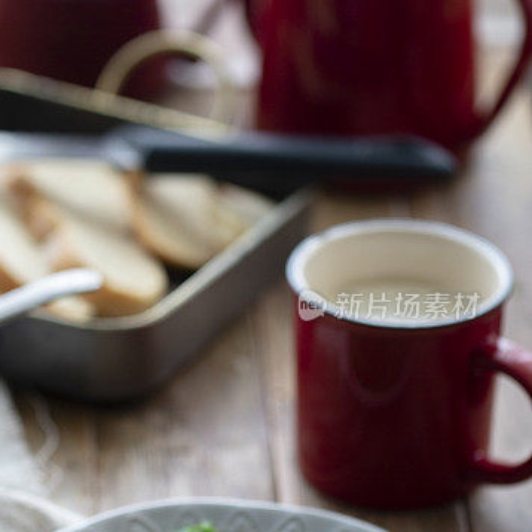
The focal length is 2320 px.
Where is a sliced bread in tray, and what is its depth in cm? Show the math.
Position in the image: (88, 229)
Edges: (30, 162), (152, 303)
Span in the image = sqrt((152 - 30)^2 + (303 - 162)^2) = 186 px
True span: about 9.1 cm
Distance from the camera = focal length * true span / span in the image = 2320 * 9.1 / 186 = 113.5 cm
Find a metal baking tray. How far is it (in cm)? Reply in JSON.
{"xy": [40, 333], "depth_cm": 103.1}
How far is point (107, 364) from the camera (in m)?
1.035
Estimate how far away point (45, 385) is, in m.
1.053
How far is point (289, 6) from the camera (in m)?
1.189
